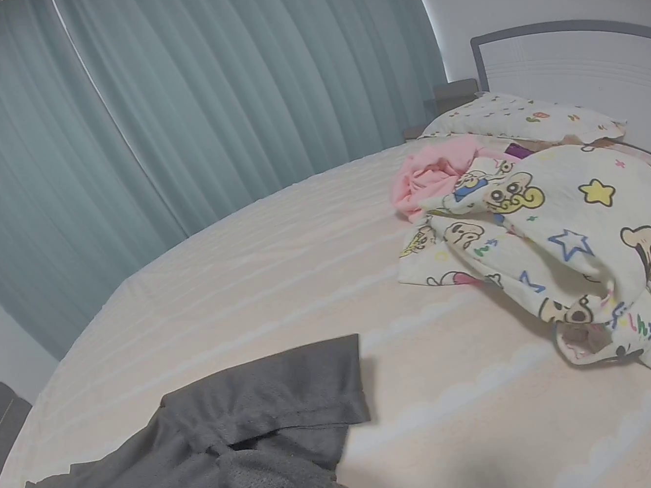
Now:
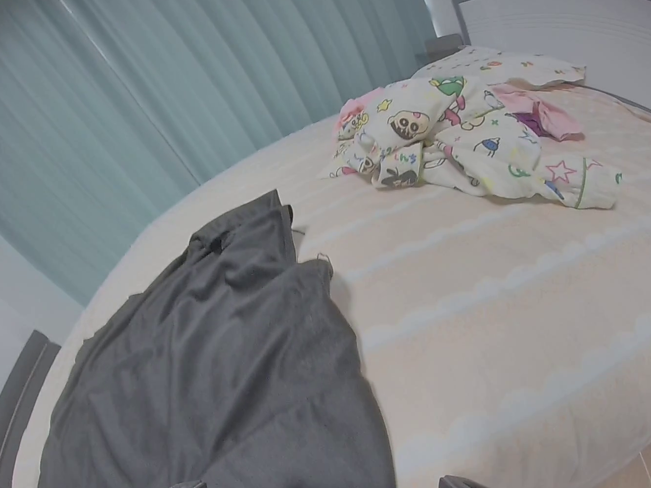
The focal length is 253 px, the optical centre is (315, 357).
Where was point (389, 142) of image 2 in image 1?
[634, 292]
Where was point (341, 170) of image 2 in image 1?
[452, 276]
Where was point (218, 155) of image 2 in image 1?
[208, 203]
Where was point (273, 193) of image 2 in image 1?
[352, 344]
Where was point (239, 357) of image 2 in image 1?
out of view
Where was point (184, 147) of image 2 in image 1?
[171, 191]
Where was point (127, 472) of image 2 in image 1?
out of view
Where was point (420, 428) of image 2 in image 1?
out of view
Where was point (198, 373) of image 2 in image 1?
out of view
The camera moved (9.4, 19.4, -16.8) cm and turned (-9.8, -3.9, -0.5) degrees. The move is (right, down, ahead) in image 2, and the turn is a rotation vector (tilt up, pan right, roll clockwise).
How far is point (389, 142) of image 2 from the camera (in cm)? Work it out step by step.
Same point in image 1: (634, 292)
Lens distortion: too large to triangulate
Depth ≈ 22.3 cm
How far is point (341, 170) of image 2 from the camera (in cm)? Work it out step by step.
Same point in image 1: (452, 276)
Lens distortion: too large to triangulate
Depth ≈ 34.5 cm
